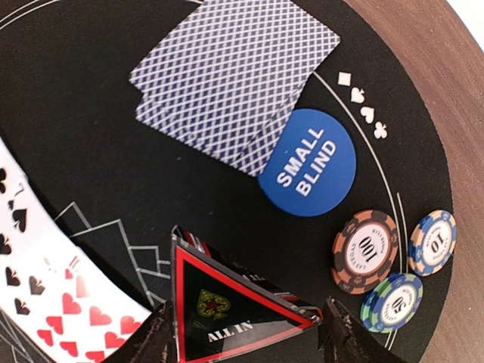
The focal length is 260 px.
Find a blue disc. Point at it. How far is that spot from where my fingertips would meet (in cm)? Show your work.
Where the fingertips would meet: pixel (249, 316), depth: about 9.2 cm
Blue disc: pixel (306, 179), depth: about 11.2 cm
Forward = object depth - fingertip depth = 11.2 - 9.2 = 2.0 cm
Right of the fingertips: about 2.6 cm
Down from the fingertips: about -5.4 cm
Straight-line distance = sqrt(forward^2 + right^2 + down^2) = sqrt(2.0^2 + 2.6^2 + (-5.4)^2) = 6.3 cm
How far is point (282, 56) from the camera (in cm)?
10.9
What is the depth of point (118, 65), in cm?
10.2
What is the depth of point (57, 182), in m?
0.10
